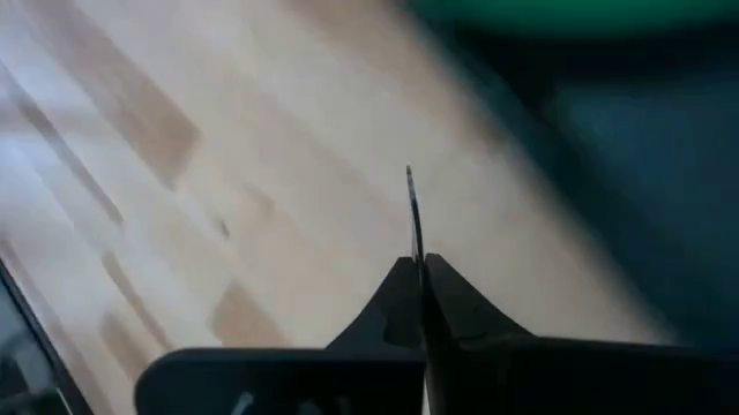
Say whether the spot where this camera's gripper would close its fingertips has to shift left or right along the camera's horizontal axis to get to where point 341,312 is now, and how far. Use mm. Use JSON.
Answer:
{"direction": "left", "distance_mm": 25}

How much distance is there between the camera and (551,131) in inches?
5.02

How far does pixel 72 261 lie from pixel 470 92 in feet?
0.983

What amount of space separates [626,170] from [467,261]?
2.47 inches

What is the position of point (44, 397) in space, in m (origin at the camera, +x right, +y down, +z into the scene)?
(-0.236, 0.136, 0.267)

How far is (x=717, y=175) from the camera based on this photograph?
112 mm

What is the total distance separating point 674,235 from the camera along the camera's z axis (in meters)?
0.117

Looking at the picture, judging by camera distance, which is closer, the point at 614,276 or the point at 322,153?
the point at 614,276

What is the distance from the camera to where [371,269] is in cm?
16.6

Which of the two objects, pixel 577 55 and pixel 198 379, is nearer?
pixel 198 379

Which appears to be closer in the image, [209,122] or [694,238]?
[694,238]

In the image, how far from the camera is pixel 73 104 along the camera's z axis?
0.261 metres

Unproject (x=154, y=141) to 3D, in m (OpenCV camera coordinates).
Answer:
(-0.133, -0.041, 0.226)

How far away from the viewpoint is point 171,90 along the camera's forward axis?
0.713 ft

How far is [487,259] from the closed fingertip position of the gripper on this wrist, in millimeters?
49

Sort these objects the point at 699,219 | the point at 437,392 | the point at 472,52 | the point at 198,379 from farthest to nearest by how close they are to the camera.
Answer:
the point at 472,52, the point at 699,219, the point at 437,392, the point at 198,379

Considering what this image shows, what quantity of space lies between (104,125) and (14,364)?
0.660 ft

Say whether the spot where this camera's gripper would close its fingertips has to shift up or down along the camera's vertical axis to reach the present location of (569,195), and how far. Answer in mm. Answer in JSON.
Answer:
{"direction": "up", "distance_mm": 23}

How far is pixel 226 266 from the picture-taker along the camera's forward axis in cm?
20.4

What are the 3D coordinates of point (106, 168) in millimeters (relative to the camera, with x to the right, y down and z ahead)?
(-178, -27, 247)

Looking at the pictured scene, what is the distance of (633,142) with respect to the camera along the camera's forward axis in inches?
4.75

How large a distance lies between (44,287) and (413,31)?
335mm

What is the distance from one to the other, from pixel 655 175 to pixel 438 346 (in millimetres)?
98

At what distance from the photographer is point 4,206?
1.024ft

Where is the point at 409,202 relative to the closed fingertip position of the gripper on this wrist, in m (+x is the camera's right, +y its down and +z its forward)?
(0.005, -0.021, 0.048)

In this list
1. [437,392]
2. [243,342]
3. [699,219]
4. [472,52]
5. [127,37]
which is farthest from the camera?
[127,37]

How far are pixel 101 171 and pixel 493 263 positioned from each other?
259mm
